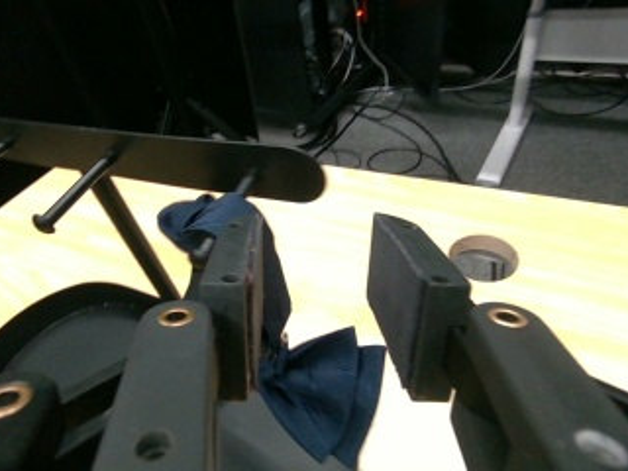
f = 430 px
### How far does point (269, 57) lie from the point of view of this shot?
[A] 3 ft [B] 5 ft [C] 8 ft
B

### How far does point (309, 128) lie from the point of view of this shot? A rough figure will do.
5 ft.

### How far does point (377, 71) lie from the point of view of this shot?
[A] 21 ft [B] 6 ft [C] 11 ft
B

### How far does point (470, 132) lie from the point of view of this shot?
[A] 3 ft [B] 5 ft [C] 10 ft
B

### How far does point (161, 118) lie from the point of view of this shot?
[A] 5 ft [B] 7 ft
A

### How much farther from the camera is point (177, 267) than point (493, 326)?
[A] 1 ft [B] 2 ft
A

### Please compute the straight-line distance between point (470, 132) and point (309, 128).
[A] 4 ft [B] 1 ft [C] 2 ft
C

